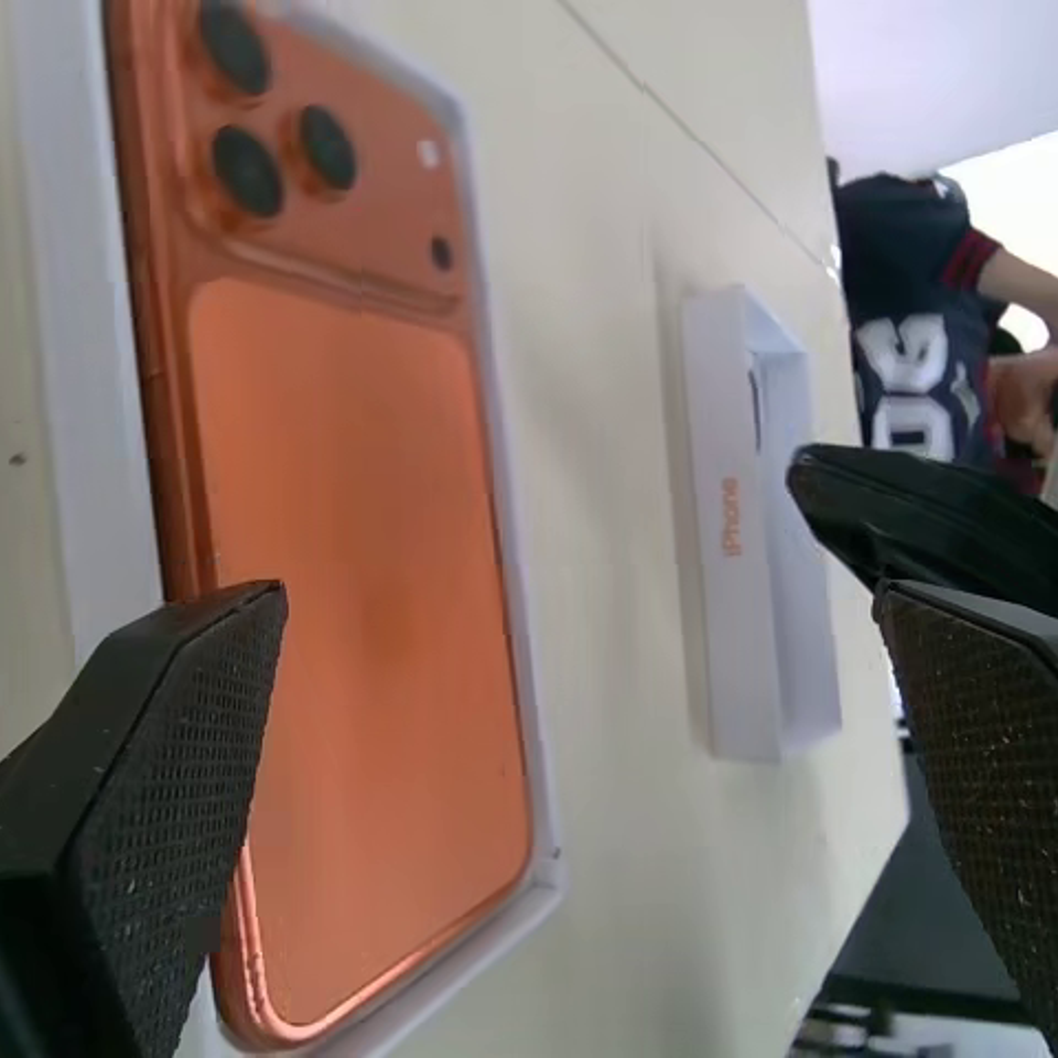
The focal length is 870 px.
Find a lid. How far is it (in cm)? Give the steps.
Position in the image: (759, 532)
Endpoints: (741, 286), (778, 761)
Apparent size = sqrt((778 - 741)^2 + (761 - 286)^2) = 476 px
Real size: about 19.6 cm
Depth = focal length * real size / apparent size = 870 * 19.6 / 476 = 35.8 cm
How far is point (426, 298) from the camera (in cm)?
17.1
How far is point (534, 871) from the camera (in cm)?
18.0
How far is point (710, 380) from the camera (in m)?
0.360
